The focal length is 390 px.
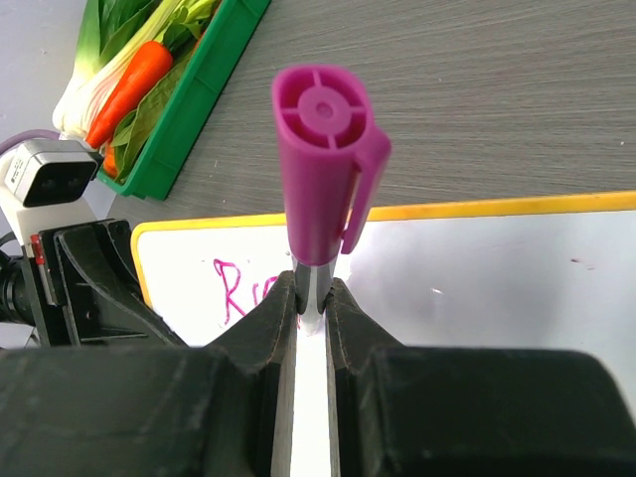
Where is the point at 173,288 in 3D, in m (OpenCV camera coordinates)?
(-0.094, 0.032, 0.248)

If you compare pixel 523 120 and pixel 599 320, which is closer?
pixel 599 320

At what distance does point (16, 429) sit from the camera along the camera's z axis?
0.030 metres

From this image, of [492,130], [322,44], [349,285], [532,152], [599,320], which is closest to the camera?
[599,320]

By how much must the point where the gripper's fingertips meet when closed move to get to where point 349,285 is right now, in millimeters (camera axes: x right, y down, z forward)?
(16, 4, 28)

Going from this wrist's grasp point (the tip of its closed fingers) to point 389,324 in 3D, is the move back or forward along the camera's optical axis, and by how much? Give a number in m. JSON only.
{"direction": "forward", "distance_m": 0.023}

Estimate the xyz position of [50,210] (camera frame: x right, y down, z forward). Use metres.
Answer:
(-0.190, -0.020, 0.272)

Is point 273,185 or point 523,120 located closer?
point 523,120

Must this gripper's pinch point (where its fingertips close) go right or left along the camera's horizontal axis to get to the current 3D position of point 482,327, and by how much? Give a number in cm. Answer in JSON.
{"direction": "right", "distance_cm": 6.5}

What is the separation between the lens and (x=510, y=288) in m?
0.140

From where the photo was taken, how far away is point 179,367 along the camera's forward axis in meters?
0.034

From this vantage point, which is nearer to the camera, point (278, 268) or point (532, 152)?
point (278, 268)

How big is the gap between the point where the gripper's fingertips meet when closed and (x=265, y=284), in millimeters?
62

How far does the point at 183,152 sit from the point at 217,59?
0.439 feet

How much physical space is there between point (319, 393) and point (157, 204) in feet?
1.419

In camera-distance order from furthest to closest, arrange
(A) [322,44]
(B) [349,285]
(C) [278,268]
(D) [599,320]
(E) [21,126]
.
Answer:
(E) [21,126] → (A) [322,44] → (C) [278,268] → (B) [349,285] → (D) [599,320]

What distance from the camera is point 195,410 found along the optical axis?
3.3cm

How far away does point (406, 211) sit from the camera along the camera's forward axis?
155 mm

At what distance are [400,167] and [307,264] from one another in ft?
0.881

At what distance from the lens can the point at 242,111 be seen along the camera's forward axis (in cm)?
50.4

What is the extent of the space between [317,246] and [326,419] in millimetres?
177

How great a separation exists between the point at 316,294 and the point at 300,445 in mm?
170

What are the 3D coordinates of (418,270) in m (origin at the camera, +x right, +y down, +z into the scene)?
(0.040, 0.013, 0.157)

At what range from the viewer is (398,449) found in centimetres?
3.2

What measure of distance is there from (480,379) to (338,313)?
69mm

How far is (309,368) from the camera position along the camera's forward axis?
21.3 cm

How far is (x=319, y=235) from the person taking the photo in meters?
0.071
